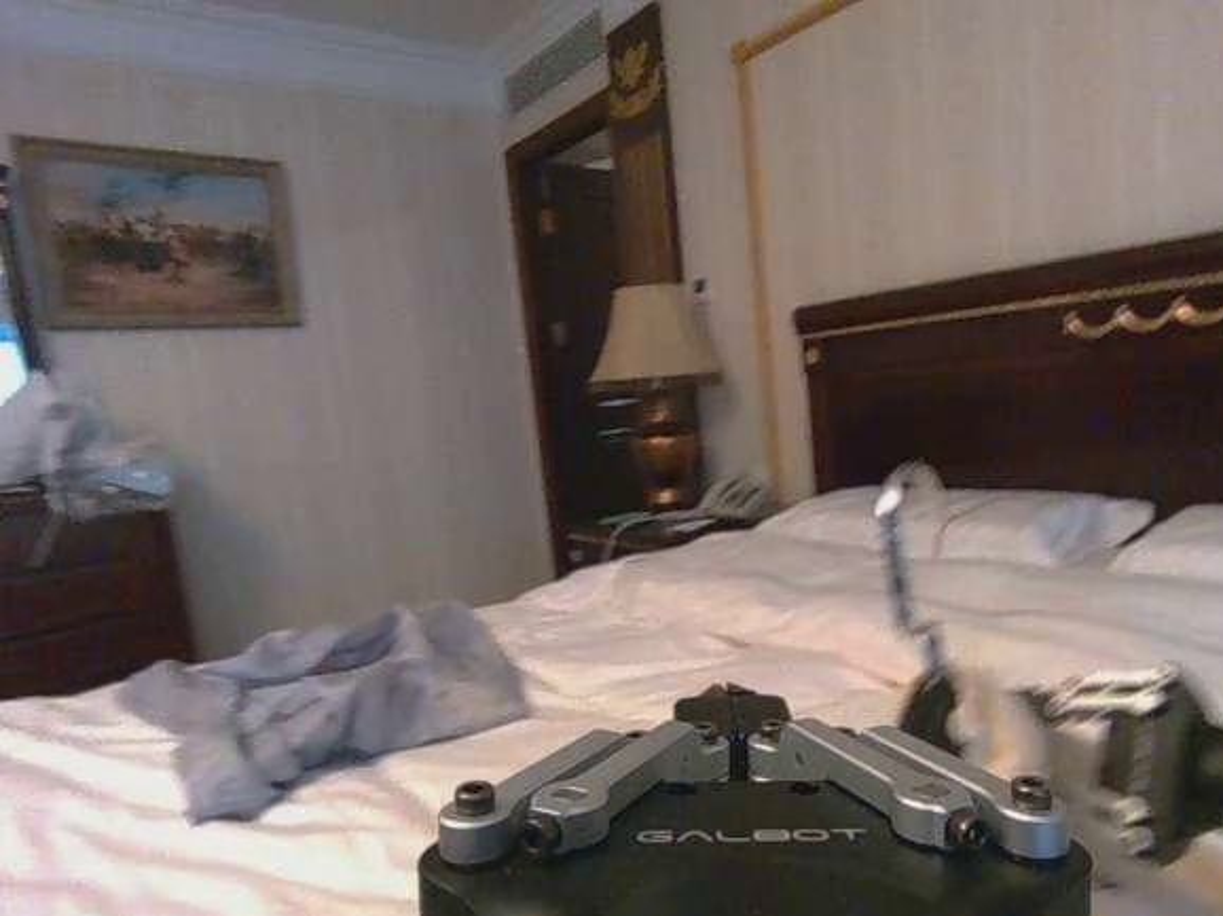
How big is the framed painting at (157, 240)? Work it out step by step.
Physical size ≈ 61.7 cm
Edge pixels: (157, 151), (157, 326)
Apparent size = 326 - 151 = 175 px
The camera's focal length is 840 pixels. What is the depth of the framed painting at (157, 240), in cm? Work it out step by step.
Depth = focal length · physical size / apparent size = 840 · 61.7 / 175 = 296.2 cm
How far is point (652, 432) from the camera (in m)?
2.746
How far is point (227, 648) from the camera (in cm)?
317.4
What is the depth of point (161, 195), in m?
2.942
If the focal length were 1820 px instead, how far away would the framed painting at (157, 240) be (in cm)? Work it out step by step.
Depth = focal length · physical size / apparent size = 1820 · 61.7 / 175 = 641.7 cm
